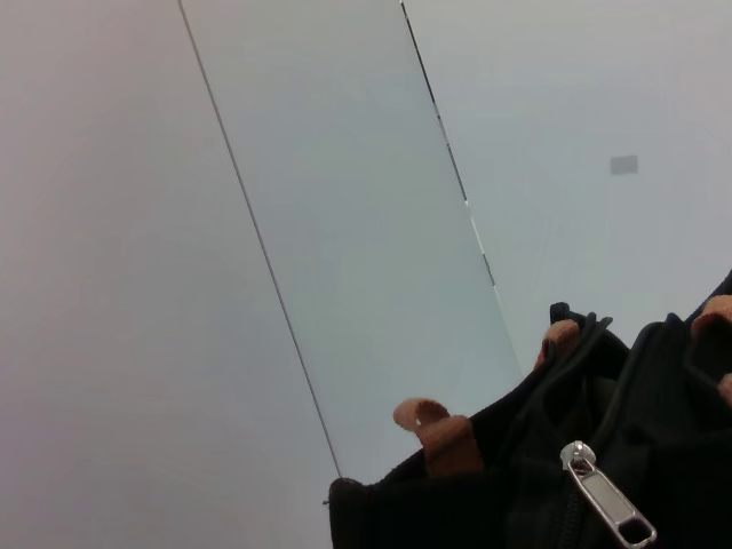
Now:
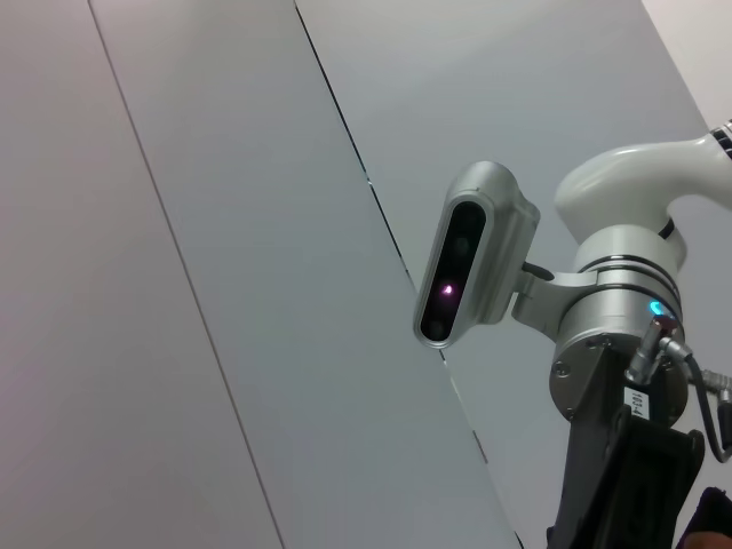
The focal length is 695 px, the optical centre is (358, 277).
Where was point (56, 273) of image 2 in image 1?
[67, 48]
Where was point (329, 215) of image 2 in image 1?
[353, 20]
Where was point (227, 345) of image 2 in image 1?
[243, 145]
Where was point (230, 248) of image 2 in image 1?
[247, 44]
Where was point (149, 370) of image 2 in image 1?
[165, 158]
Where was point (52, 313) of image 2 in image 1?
[64, 89]
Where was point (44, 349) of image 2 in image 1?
[57, 124]
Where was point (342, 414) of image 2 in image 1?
[357, 226]
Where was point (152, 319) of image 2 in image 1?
[167, 108]
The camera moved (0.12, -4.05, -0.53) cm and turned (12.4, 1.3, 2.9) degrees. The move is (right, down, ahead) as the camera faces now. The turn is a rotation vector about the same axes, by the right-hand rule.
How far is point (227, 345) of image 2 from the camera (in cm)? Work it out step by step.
Match in image 1: (243, 145)
Lens distortion: small
Without the rotation = (243, 145) rotated by (-12.4, -1.3, -2.9) degrees = (226, 303)
Shift in y = 303 - 345 = -42 px
Pixels from centre = 303 - 277 = 26 px
Depth = (focal length * move down - pixels from centre * move ahead) / shift = (695 * (-4.05) - 26 * (-0.53)) / (-42) = (-2814.75 - (-13.78)) / (-42) = -2800.97 / (-42) = 66.7 cm
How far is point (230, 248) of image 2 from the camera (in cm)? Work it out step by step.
Match in image 1: (247, 44)
Lens distortion: small
Without the rotation = (247, 44) rotated by (-12.4, -1.3, -2.9) degrees = (229, 208)
Shift in y = 208 - 248 = -40 px
Pixels from centre = 208 - 277 = -69 px
Depth = (focal length * move down - pixels from centre * move ahead) / shift = (695 * (-4.05) - (-69) * (-0.53)) / (-40) = (-2814.75 - 36.57) / (-40) = -2851.32 / (-40) = 71.3 cm
